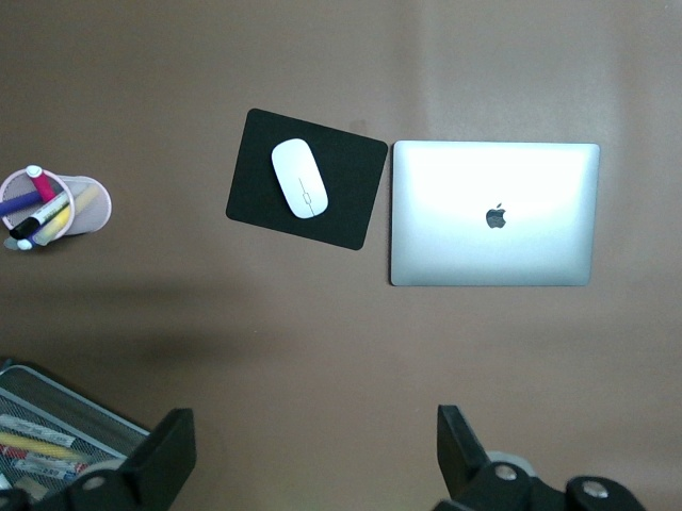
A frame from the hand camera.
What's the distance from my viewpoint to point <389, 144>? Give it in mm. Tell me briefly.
From the lens, point <389, 144> is about 594 mm away.
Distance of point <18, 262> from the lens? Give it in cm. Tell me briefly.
Point <18, 262> lies at roughly 60.2 cm from the camera.
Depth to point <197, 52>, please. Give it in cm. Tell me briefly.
The depth of point <197, 52> is 57.1 cm.
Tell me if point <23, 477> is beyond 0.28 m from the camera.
Yes.
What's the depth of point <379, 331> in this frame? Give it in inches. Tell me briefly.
The estimated depth of point <379, 331> from the camera is 24.8 in.
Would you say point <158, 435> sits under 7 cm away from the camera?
No.
